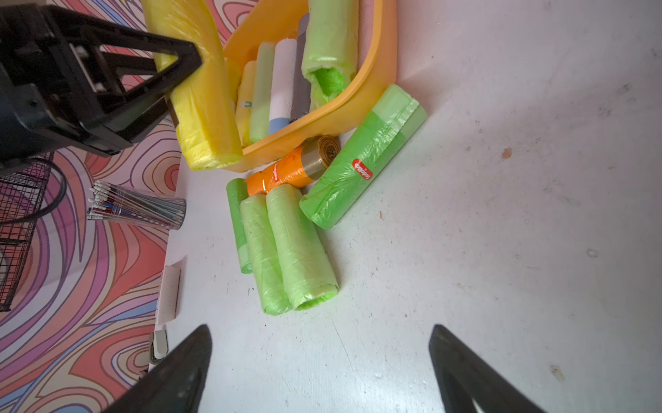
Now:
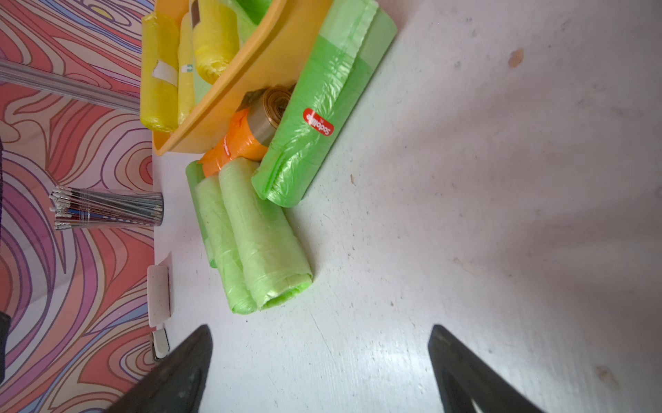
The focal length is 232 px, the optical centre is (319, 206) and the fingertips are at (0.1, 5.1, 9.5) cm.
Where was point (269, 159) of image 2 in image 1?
[319, 190]
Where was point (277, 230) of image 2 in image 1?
[314, 246]
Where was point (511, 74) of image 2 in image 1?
[503, 163]
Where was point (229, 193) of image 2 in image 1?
[276, 210]
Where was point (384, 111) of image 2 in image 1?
[411, 169]
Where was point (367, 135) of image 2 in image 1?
[396, 184]
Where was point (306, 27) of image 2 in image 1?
[362, 104]
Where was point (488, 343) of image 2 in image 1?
[478, 348]
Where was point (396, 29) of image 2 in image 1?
[426, 116]
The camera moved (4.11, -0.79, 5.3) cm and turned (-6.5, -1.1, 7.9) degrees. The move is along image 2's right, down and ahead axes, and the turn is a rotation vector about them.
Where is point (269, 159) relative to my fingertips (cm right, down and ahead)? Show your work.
In image 1: (319, 190)
Lens distortion: small
Without the rotation = (319, 190) rotated by (6.5, 1.1, -7.9) degrees = (319, 163)
Shift in x = 319 - 269 = 50 px
Pixels from centre = 319 - 319 = 0 px
Depth = (focal length * move right - pixels from centre * move ahead) / shift = (232 * 4.11 - 0 * 5.3) / 50 = (953.52 - 0) / 50 = 953.52 / 50 = 19.1 cm
Right of the camera: about -4.1 cm
Down from the camera: about -3.6 cm
Offset = (right, down, depth) - fingertips = (-4.1, -3.6, 19.1) - (0.1, 5.1, 9.5) = (-4.2, -8.7, 9.6) cm
Between the fingers? no
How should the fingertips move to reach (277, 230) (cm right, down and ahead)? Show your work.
In image 1: (314, 246)
Lens distortion: small
Without the rotation = (314, 246) rotated by (6.5, 1.1, -7.9) degrees = (322, 219)
Shift in x = 322 - 277 = 45 px
Pixels from centre = 322 - 319 = 3 px
Depth = (focal length * move right - pixels from centre * move ahead) / shift = (232 * 4.11 - 3 * 5.3) / 45 = (953.52 - 15.9) / 45 = 937.62 / 45 = 20.8 cm
Right of the camera: about -3.8 cm
Down from the camera: about 2.0 cm
Offset = (right, down, depth) - fingertips = (-3.8, 2.0, 20.8) - (0.1, 5.1, 9.5) = (-3.9, -3.1, 11.3) cm
Between the fingers? no
